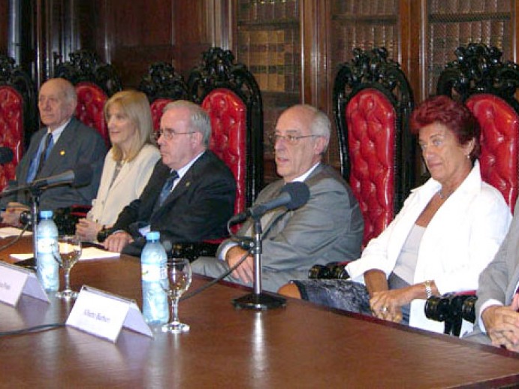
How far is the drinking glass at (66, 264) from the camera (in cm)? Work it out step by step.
Endpoints: (70, 236), (67, 300)
Actual size ≈ 18.8 cm
Apparent size = √((70 - 67)² + (300 - 236)²) = 64 px
Focal length ≈ 980 px
Depth = focal length × actual size / apparent size = 980 × 18.8 / 64 = 287.9 cm
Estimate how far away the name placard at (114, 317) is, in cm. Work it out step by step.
Endpoints: (71, 308), (153, 336)
Actual size ≈ 20.8 cm
Apparent size = √((153 - 71)² + (336 - 308)²) = 87 px
Depth = focal length × actual size / apparent size = 980 × 20.8 / 87 = 234.3 cm
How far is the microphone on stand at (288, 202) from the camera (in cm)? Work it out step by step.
Endpoints: (287, 183), (258, 309)
Actual size ≈ 35.3 cm
Apparent size = √((287 - 258)² + (309 - 183)²) = 129 px
Depth = focal length × actual size / apparent size = 980 × 35.3 / 129 = 268.2 cm
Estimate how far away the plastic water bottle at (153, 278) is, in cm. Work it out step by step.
Endpoints: (152, 231), (156, 326)
Actual size ≈ 23.9 cm
Apparent size = √((156 - 152)² + (326 - 231)²) = 95 px
Depth = focal length × actual size / apparent size = 980 × 23.9 / 95 = 246.5 cm
